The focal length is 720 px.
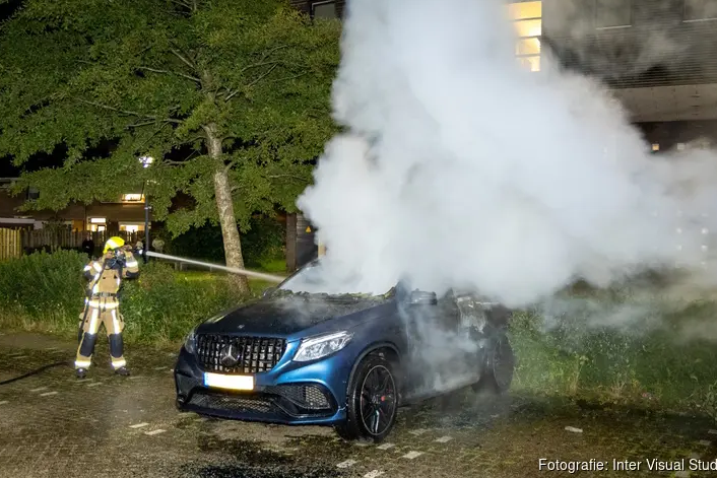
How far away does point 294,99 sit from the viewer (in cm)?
1321

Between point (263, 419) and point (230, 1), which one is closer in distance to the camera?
point (263, 419)

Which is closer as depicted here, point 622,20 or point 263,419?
point 263,419

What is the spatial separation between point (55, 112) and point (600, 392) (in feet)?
33.2

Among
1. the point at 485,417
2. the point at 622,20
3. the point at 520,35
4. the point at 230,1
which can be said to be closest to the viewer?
the point at 485,417

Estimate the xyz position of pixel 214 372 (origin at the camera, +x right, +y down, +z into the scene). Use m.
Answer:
(-1.27, 1.18, 6.40)

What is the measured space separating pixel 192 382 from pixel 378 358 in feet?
5.54

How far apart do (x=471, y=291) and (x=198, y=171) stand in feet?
23.3

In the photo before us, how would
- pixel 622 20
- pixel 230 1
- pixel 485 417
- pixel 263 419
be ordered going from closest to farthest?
pixel 263 419 → pixel 485 417 → pixel 230 1 → pixel 622 20

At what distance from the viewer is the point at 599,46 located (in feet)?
49.5

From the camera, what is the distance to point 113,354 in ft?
30.8

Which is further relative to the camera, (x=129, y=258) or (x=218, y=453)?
(x=129, y=258)

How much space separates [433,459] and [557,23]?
434 inches

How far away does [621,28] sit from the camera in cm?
1496

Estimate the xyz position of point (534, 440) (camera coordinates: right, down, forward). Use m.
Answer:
(1.57, 1.81, 6.46)

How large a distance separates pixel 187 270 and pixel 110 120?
19.5 m

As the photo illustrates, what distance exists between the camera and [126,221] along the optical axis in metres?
49.1

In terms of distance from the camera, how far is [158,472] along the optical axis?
18.4 ft

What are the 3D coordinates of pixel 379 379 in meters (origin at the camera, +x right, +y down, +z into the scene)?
(0.19, 1.25, 6.45)

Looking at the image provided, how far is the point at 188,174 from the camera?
44.5 feet

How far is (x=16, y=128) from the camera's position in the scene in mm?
12615

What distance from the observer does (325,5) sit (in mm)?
21971

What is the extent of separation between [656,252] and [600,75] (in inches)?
297
